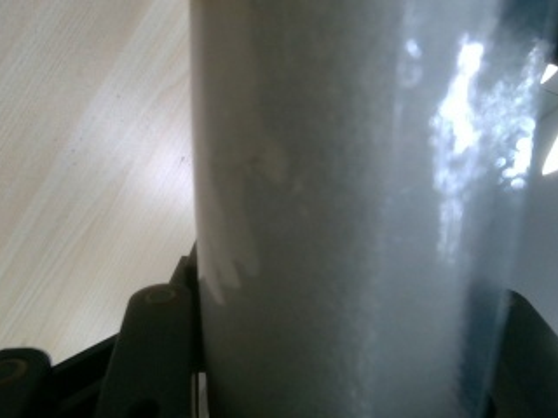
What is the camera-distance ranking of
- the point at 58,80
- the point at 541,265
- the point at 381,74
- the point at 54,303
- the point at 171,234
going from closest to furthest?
the point at 381,74, the point at 58,80, the point at 54,303, the point at 171,234, the point at 541,265

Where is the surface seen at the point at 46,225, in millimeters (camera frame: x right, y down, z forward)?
(-142, 10, 226)

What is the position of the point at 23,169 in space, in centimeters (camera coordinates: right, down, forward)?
(-13.6, -2.1, 19.7)

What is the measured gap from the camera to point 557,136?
4.344ft

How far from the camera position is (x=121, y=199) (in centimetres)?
27.7

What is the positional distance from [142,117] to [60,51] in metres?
0.07

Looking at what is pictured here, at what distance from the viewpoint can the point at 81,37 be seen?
194 mm

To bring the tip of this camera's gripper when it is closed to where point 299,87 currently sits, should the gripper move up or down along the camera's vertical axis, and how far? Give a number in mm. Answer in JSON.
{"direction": "up", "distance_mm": 24}

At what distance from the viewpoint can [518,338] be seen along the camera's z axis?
6.9 cm

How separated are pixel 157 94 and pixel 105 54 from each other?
0.05 metres

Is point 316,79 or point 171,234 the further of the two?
point 171,234

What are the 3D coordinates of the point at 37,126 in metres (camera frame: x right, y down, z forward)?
(-0.126, -0.043, 0.194)

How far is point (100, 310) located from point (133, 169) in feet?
0.38

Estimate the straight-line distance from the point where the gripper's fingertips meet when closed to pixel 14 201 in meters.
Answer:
0.17

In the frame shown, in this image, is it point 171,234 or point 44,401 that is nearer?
point 44,401

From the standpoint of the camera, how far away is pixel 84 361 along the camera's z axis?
2.81 inches

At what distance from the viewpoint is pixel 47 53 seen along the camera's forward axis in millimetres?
181

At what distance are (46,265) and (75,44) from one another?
137mm

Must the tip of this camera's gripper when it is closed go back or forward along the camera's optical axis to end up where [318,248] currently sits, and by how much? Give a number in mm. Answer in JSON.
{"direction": "back", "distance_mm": 54}

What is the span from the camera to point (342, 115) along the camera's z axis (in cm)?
5.4

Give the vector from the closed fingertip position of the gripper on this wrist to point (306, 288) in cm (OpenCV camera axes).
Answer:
(-0.2, 0.6, -5.2)

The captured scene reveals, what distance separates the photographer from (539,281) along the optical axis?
1.12 meters

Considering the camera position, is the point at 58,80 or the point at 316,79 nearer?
the point at 316,79

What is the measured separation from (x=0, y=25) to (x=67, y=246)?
139 mm

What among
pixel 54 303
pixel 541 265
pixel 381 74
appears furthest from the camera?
pixel 541 265

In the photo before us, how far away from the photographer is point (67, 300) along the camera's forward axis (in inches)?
10.34

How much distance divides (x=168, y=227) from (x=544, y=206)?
1305mm
